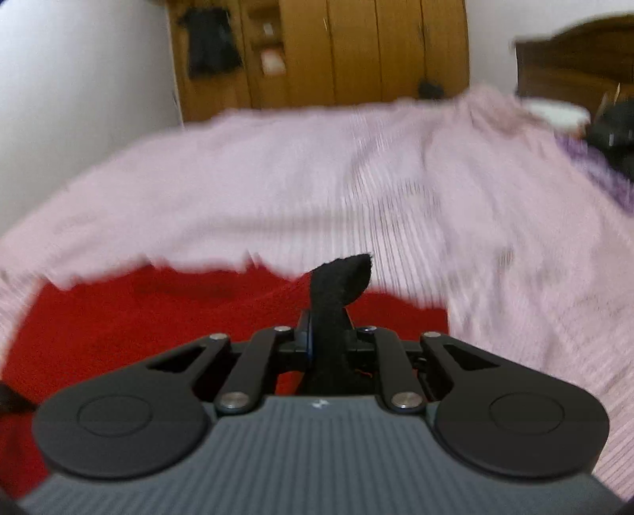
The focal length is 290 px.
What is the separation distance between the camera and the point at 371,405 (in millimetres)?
56

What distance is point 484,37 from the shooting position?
1557 millimetres

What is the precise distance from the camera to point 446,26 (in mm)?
1790

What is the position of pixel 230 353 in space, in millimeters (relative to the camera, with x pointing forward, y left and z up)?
(85, 29, -33)

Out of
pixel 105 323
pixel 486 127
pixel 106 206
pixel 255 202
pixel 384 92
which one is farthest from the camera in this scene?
pixel 384 92

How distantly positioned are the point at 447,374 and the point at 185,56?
3701 mm

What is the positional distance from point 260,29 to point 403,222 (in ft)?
10.128

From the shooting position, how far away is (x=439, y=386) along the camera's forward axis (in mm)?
69

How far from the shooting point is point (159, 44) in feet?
7.574

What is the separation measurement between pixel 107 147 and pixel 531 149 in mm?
2721

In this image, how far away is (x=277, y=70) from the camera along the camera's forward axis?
229.4 centimetres

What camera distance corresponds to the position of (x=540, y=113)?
60.6 centimetres

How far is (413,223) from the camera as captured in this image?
32.5 centimetres

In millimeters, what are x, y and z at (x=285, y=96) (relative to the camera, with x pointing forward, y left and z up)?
(2392, 335, 1350)

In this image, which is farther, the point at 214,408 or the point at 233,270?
the point at 233,270

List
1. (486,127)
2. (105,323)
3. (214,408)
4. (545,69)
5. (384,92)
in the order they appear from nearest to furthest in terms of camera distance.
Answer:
(214,408) → (105,323) → (486,127) → (545,69) → (384,92)

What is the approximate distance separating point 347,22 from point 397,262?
2.451 metres

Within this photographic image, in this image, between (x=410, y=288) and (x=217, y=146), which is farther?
(x=217, y=146)

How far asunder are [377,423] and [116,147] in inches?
110.47

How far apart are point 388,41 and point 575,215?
2357 millimetres

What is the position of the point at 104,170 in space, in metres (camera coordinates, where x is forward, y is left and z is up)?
(0.823, 0.783, 0.274)

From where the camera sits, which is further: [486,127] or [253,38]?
[253,38]

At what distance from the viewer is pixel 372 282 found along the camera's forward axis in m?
0.254
